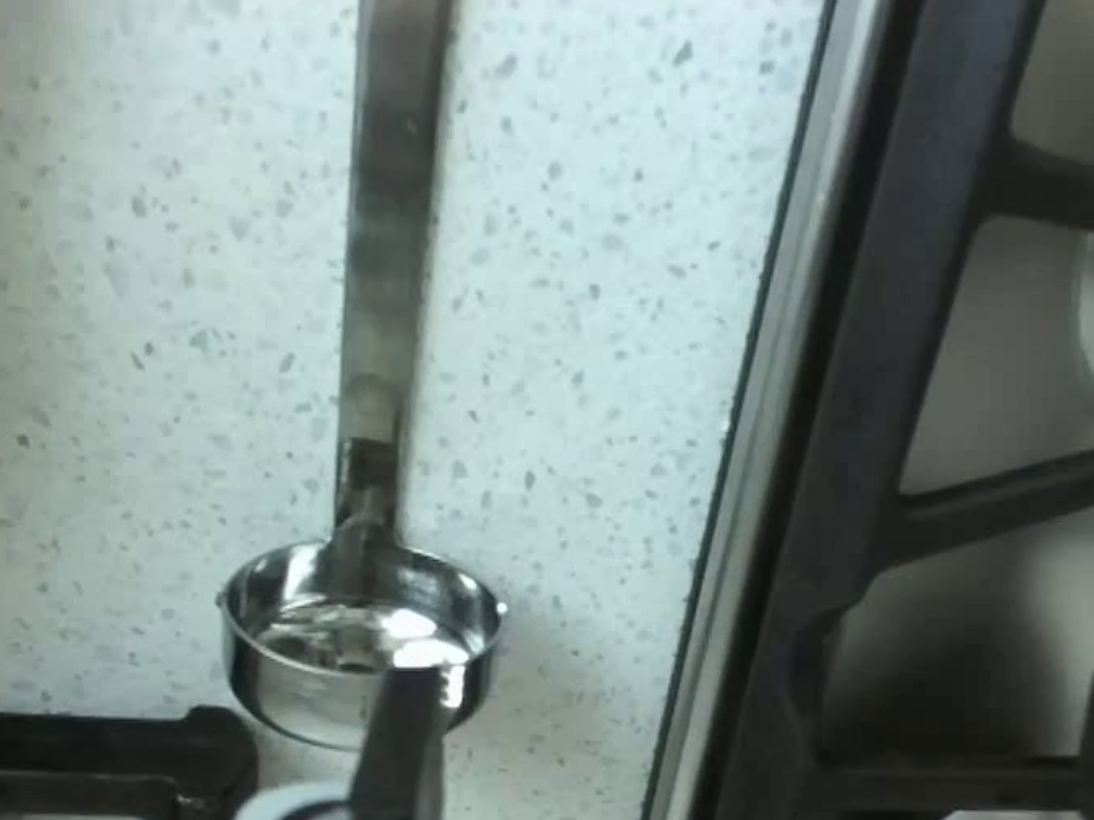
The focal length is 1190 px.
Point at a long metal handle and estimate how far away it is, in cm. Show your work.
Position in the image: (405, 164)
Opposite edges: (347, 258), (426, 265)
Size in the image = √((426 − 347)² + (265 − 258)²) = 79 px
True size ≈ 1.6 cm
Distance = focal length × true size / size in the image = 1190 × 1.6 / 79 = 24.1 cm
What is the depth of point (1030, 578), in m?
0.332
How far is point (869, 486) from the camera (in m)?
0.227
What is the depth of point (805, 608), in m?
0.244
